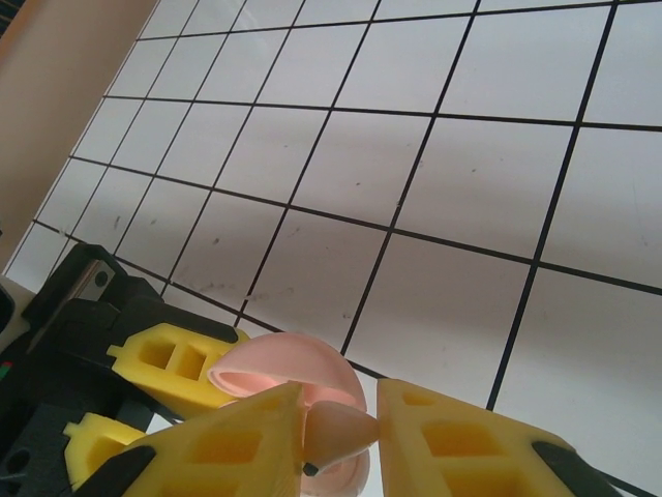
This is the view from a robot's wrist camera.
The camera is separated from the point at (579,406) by 0.215 m.
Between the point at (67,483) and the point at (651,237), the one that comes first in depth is the point at (67,483).
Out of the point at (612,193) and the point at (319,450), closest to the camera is the point at (319,450).
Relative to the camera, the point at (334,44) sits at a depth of 0.402 m.
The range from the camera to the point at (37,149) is 0.587 m.
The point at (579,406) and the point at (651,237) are 0.102 m apart.
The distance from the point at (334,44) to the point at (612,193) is 0.286 m.
